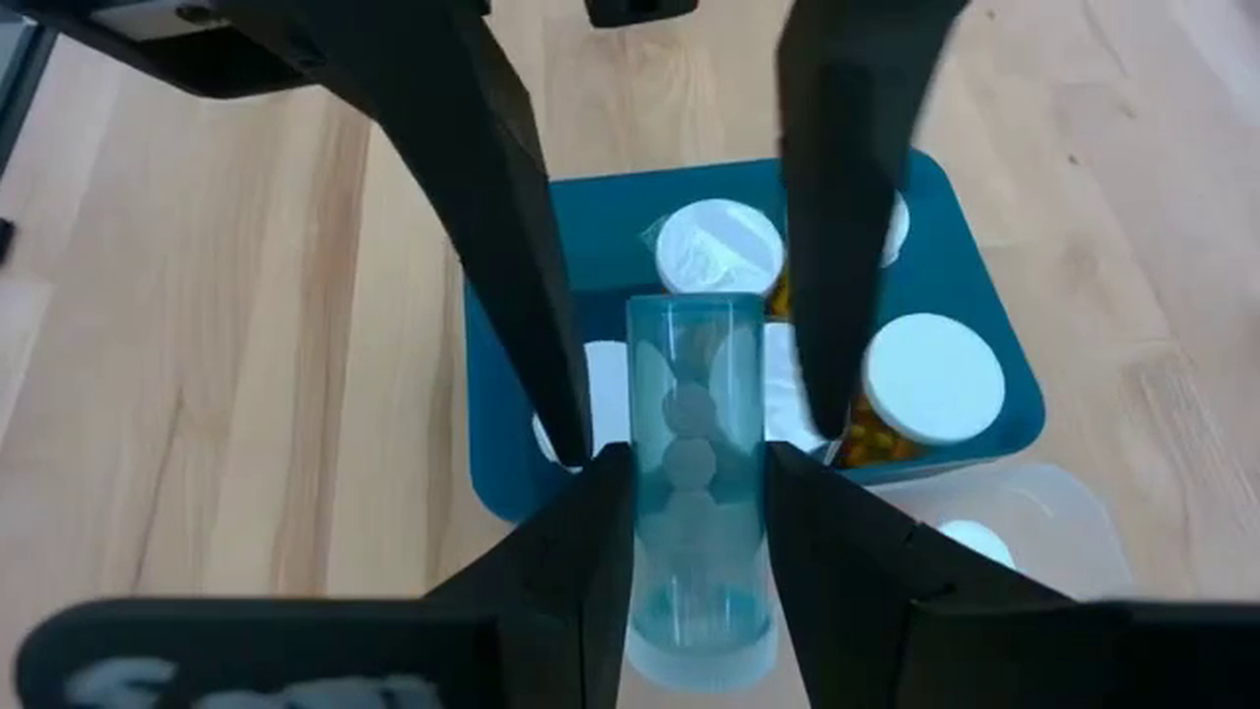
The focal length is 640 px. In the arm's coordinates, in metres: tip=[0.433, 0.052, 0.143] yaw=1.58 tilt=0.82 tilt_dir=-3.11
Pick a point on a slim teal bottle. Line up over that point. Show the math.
Slim teal bottle: pixel (692, 491)
Where the gripper would land: (694, 464)
Offset right in the image ≈ -0.001 m
Offset up in the image ≈ -0.007 m
Image right, in the arm's axes = (cos(yaw), sin(yaw)) = (cos(1.58), sin(1.58)) = (-0.009, 1.000)
Image up, in the arm's axes = (-sin(yaw), cos(yaw)) = (-1.000, -0.009)
Move = offset right × image right + offset up × image up = -0.001 × (-0.009, 1.000) + (-0.007) × (-1.000, -0.009) = (0.007, -0.001) m
Goal = tip + move = (0.433, 0.052) + (0.007, -0.001) = (0.440, 0.051) m
Distance to move = √(0.007² + (-0.001)²) = 0.007 m
Lined up before moving (within 0.02 m)? 0.007 < 0.02, so yes
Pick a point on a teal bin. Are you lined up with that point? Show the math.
Teal bin: pixel (508, 444)
Where the gripper would land: (694, 464)
Offset right in the image ≈ -0.053 m
Offset up in the image ≈ 0.033 m
Image right, in the arm's axes = (cos(yaw), sin(yaw)) = (cos(1.58), sin(1.58)) = (-0.009, 1.000)
Image up, in the arm's axes = (-sin(yaw), cos(yaw)) = (-1.000, -0.009)
Move = offset right × image right + offset up × image up = -0.053 × (-0.009, 1.000) + 0.033 × (-1.000, -0.009) = (-0.033, -0.053) m
Goal = tip + move = (0.433, 0.052) + (-0.033, -0.053) = (0.400, -0.001) m
Distance to move = √((-0.033)² + (-0.053)²) = 0.062 m
Lined up (within 0.02 m)? 0.062 ≥ 0.02, so no
